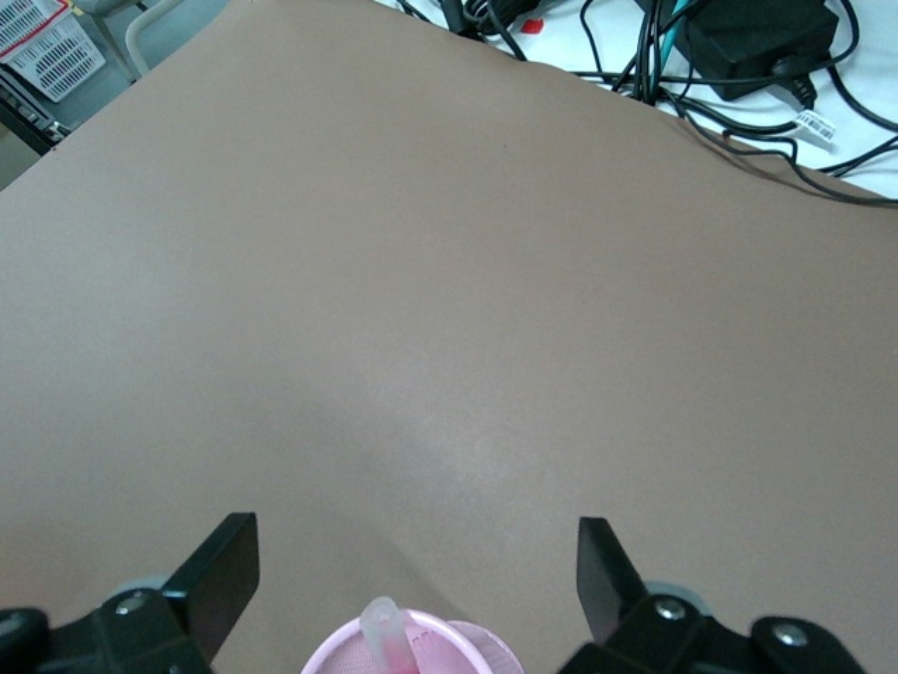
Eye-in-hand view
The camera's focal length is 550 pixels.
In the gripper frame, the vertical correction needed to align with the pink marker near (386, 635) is 5.3 centimetres down.
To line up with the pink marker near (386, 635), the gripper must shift left.
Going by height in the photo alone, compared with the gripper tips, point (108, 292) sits higher.
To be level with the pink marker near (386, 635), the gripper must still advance 3.8 centimetres.
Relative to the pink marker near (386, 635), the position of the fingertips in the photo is higher.
